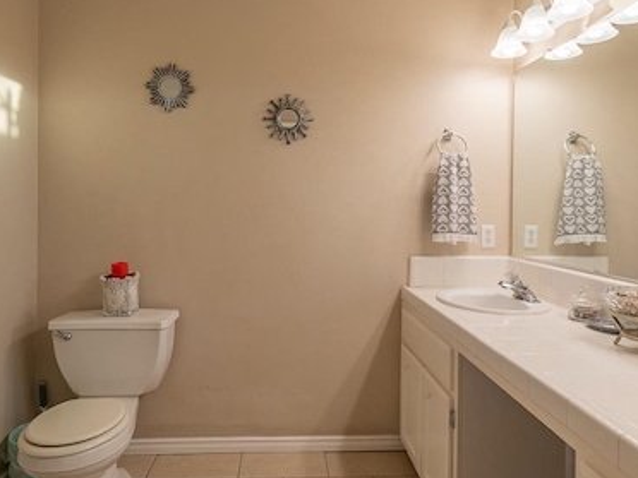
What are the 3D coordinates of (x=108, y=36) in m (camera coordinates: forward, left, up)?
(2.31, 1.04, 1.00)

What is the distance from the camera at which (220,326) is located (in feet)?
7.96

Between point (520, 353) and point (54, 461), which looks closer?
point (520, 353)

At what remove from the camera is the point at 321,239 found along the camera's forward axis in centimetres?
242

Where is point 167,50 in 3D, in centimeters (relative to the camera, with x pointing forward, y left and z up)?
(233, 76, 94)

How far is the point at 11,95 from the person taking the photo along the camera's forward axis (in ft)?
6.92

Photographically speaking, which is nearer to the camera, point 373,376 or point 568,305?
point 568,305

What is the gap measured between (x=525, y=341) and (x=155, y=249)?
174 centimetres

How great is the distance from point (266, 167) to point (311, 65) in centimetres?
56

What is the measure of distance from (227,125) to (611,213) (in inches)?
68.2

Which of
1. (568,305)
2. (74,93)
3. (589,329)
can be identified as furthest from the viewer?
(74,93)

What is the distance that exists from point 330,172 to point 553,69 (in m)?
1.13

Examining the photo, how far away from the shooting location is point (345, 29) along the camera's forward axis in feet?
7.77

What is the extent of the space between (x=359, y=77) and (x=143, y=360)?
1.70 meters

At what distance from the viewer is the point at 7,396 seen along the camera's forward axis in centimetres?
219

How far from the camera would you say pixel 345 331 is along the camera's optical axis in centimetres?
246

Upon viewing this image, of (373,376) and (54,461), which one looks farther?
(373,376)

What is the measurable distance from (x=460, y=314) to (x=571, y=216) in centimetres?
69

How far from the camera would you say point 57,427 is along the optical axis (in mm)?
1777

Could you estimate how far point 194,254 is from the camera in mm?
2401

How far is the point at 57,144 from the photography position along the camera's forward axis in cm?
233

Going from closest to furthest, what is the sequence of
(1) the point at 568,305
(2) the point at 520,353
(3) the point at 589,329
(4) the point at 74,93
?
(2) the point at 520,353 → (3) the point at 589,329 → (1) the point at 568,305 → (4) the point at 74,93

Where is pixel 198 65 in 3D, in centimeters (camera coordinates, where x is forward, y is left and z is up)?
(234, 60, 87)
